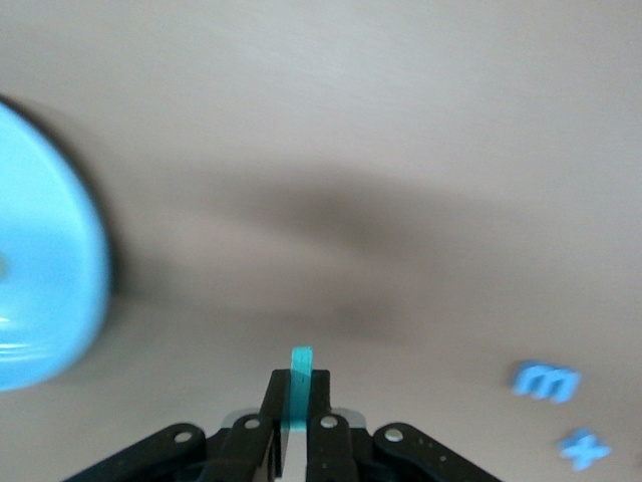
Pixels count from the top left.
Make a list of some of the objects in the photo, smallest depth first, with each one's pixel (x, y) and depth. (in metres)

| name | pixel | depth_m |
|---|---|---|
| blue plate | [54, 258] | 0.244 |
| blue letter m | [538, 379] | 0.260 |
| blue letter x | [584, 447] | 0.273 |

